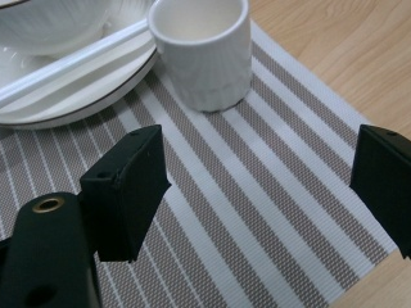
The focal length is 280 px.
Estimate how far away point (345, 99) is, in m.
0.215
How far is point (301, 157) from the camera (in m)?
0.194
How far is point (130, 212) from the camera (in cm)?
7.7
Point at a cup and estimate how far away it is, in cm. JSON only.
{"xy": [203, 54], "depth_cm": 16.6}
